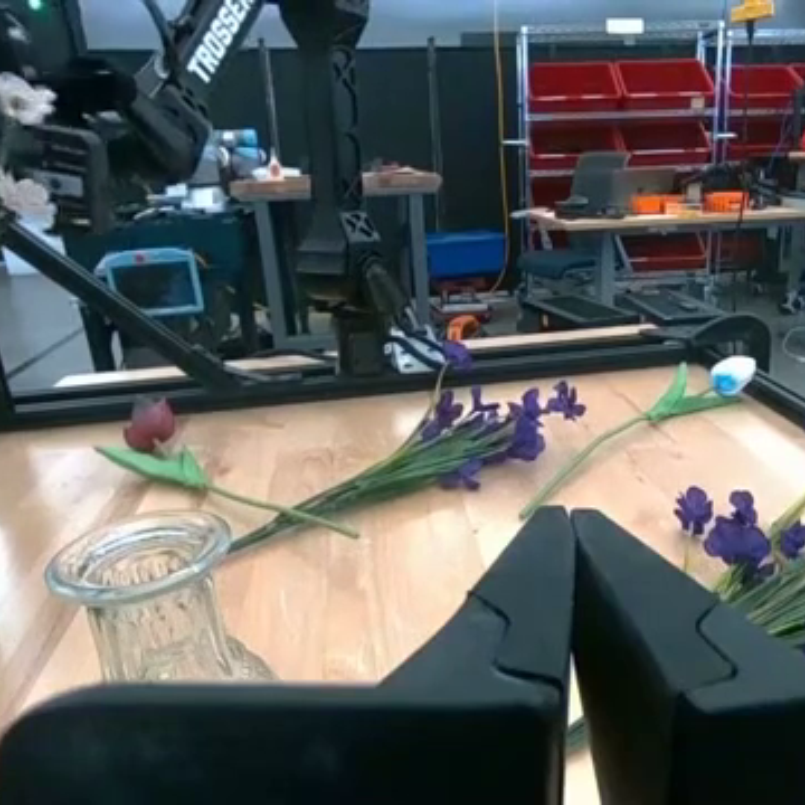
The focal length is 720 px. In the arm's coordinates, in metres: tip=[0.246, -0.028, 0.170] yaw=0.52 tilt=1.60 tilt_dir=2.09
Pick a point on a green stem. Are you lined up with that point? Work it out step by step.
Green stem: at (282, 510)
Going straight down, the gripper lands: below the image
Error right in the image: about -0.173 m
Error up in the image: about 0.347 m
Image right, in the arm's axes = (cos(yaw), sin(yaw)) = (cos(0.52), sin(0.52)) = (0.868, 0.497)
Image up, in the arm's axes = (-sin(yaw), cos(yaw)) = (-0.497, 0.868)
Move = error right * image right + error up * image up = -0.173 * (0.868, 0.497) + 0.347 * (-0.497, 0.868) = (-0.323, 0.215) m
New position = tip + move = (0.246, -0.028) + (-0.323, 0.215) = (-0.077, 0.187) m
Length of the move = sqrt((-0.323)^2 + 0.215^2) = 0.388 m
Lined up (within 0.02 m)? 0.388 >= 0.02, so no
